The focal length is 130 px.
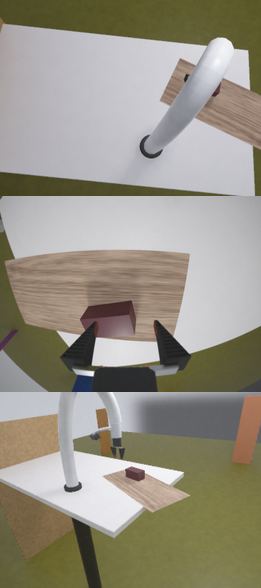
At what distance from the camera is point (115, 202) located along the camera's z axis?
0.620ft

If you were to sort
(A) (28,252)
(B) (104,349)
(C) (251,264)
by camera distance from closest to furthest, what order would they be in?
(C) (251,264)
(A) (28,252)
(B) (104,349)

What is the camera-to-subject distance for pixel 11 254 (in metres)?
1.09

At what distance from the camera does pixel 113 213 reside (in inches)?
7.80

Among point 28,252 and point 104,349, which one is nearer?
point 28,252

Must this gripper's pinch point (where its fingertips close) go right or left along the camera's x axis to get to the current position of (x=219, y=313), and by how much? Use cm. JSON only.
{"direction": "right", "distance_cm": 21.7}

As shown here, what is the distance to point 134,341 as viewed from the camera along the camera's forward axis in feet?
1.07

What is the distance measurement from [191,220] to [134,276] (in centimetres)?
14.6

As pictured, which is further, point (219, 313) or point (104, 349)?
point (104, 349)

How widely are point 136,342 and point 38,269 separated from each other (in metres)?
0.30

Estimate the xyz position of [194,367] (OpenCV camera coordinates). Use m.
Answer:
(0.976, 1.113, 1.661)

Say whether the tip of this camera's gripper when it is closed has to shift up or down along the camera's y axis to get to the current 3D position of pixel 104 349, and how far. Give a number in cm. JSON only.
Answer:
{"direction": "down", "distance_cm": 12.1}

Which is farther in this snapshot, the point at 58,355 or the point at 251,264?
the point at 58,355

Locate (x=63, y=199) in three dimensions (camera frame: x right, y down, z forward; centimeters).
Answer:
(-12.6, -17.9, 18.7)

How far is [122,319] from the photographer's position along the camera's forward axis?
234 mm

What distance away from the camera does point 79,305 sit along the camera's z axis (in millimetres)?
291

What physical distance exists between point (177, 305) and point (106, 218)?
0.22 m

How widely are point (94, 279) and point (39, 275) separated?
5.80 inches

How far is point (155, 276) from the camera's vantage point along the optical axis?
244 millimetres

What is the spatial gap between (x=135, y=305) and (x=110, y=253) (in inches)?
4.60

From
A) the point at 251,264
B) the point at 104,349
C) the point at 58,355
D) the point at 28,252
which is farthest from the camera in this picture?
the point at 58,355

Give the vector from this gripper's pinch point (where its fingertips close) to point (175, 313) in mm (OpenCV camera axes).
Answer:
(103, 6, 125)

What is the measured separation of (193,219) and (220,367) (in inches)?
97.11

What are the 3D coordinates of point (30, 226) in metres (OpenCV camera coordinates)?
(-0.221, -0.150, 0.212)

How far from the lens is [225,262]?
21.4 cm

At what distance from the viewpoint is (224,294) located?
245 millimetres

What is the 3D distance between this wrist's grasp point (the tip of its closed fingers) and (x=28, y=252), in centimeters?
28.3
